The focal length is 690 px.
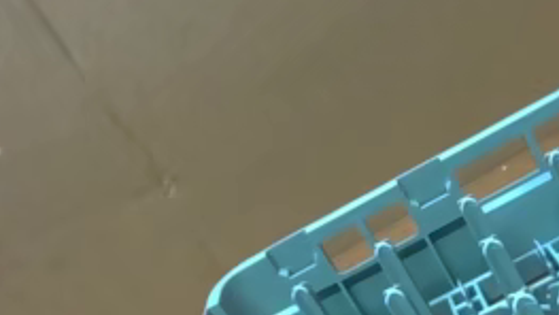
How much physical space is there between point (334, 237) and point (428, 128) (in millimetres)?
214

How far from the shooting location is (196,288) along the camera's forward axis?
0.65 m

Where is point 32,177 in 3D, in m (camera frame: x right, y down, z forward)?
(-0.214, 0.019, 0.631)

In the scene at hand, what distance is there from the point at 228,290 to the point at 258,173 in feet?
0.67

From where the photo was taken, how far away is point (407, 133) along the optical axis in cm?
60.9

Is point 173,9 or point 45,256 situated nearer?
point 173,9

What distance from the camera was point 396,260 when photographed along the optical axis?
42.1 cm

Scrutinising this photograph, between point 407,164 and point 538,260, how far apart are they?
0.706 feet

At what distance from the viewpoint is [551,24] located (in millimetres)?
581

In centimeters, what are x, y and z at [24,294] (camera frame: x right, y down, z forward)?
(-23.6, 12.9, 66.0)

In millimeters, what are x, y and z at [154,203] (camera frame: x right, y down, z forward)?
(-111, 42, 633)

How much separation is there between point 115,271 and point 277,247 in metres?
0.27

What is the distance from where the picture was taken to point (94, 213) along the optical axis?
638 millimetres

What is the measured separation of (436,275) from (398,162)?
0.19 m

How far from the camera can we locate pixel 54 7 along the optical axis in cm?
59.5

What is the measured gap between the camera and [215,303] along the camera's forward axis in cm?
42.0

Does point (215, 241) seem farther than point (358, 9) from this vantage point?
Yes

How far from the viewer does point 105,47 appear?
601mm

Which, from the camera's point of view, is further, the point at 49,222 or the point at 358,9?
the point at 49,222

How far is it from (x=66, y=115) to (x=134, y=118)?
5.7 cm

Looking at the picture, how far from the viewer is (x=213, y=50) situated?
59.8 cm
